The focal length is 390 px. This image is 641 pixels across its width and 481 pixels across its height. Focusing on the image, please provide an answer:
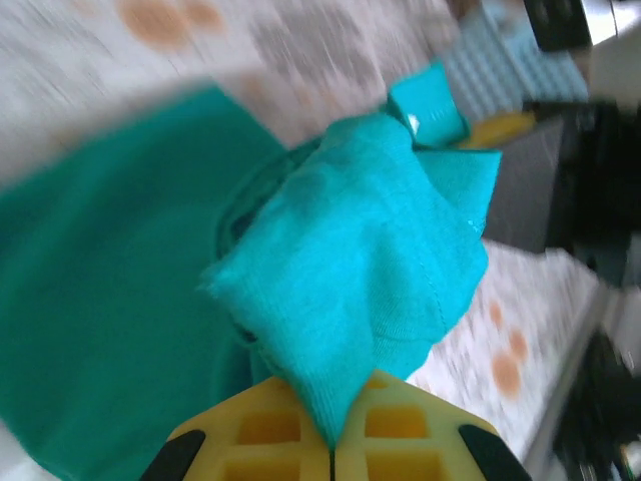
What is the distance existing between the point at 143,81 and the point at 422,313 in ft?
0.80

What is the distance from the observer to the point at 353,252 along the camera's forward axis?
7.5cm

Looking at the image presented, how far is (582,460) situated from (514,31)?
1.714 ft

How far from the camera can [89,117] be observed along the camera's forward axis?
8.65 inches

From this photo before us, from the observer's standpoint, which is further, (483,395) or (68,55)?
(483,395)

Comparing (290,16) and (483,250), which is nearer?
(483,250)

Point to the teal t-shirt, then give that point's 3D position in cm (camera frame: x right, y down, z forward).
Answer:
(351, 271), at (0.5, 0.6, 7.5)

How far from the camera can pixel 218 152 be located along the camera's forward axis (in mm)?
257

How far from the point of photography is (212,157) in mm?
253

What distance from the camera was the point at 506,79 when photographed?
416 millimetres

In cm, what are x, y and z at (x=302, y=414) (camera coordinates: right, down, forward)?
(-0.4, 3.1, 7.0)

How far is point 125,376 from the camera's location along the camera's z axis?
179 mm

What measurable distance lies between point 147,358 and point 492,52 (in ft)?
1.44

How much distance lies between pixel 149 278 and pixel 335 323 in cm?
16.3

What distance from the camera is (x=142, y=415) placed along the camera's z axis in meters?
0.17

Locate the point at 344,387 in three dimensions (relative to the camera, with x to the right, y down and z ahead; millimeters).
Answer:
(4, 26, 68)

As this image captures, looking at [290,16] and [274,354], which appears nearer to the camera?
[274,354]

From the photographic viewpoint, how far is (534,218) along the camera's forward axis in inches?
6.32
